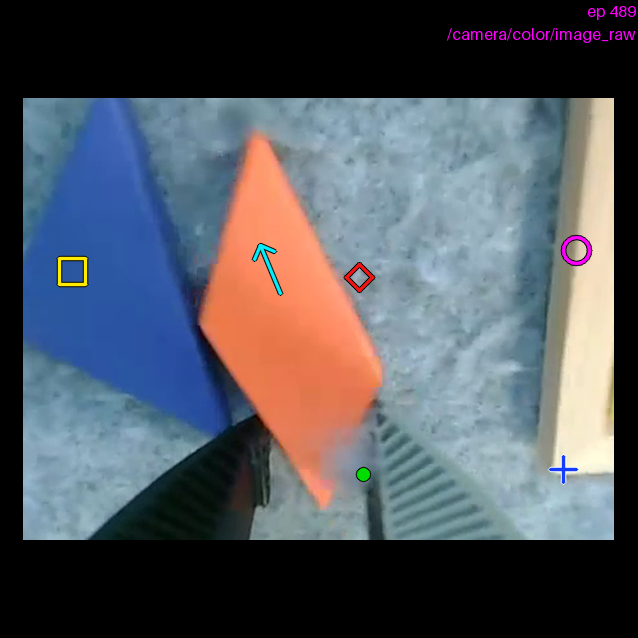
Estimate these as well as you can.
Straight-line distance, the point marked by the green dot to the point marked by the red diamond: 1.4 inches.
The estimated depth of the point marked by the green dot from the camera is 4.1 inches.
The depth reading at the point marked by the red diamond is 4.4 inches.
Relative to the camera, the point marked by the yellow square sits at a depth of 4.1 inches.
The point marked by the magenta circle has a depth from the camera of 4.0 inches.
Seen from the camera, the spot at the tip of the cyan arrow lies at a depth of 4.0 inches.
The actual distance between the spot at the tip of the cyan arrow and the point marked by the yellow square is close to 1.4 inches.
